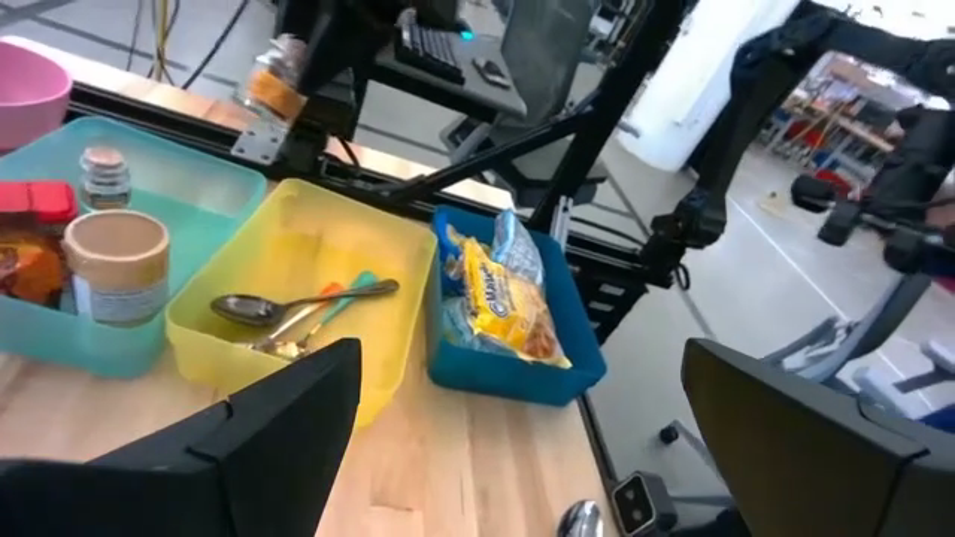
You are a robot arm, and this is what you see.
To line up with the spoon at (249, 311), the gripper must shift left.
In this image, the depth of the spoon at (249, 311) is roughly 43 cm.
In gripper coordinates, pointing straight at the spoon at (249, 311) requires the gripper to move down.
